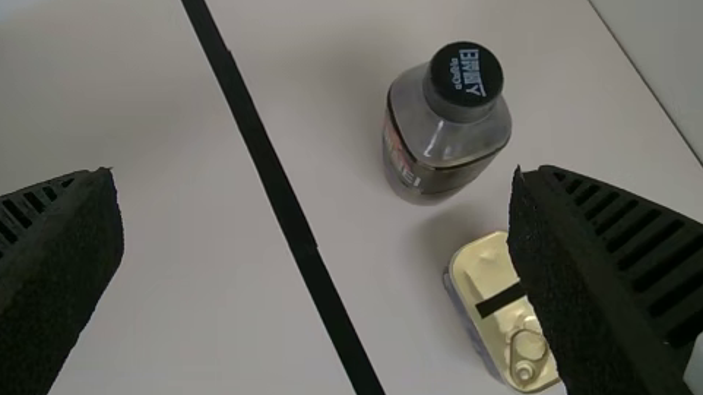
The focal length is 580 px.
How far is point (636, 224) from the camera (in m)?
0.091
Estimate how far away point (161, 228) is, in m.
0.428
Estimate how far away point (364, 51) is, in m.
0.479
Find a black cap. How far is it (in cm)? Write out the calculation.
Location: (464, 82)
Edges: (440, 113), (485, 48)
Size in the image = sqrt((485 - 440)^2 + (113 - 48)^2) = 79 px
Real size: about 4.1 cm
Distance = focal length * real size / size in the image = 580 * 4.1 / 79 = 30.1 cm
